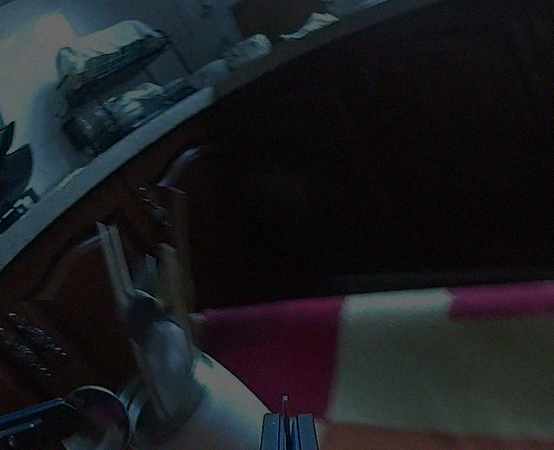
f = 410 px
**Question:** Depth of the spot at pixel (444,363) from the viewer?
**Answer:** Somewhere near 10.8 inches.

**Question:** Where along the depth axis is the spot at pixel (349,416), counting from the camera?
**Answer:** Roughly 12.1 inches.

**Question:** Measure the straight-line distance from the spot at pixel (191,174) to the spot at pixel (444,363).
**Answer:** About 34.8 inches apart.

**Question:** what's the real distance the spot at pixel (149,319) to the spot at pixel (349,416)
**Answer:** Looks like 7.0 inches.

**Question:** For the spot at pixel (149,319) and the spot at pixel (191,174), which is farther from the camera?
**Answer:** That would be the spot at pixel (191,174).

